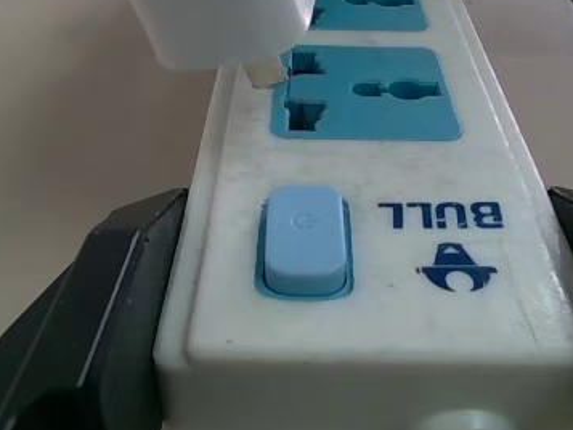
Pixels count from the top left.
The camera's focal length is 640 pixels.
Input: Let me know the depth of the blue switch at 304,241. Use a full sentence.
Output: In camera coordinates, the blue switch at 304,241 has a depth of 8.3 centimeters.
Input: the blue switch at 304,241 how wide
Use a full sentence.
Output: The width across the blue switch at 304,241 works out to 1.1 centimeters.
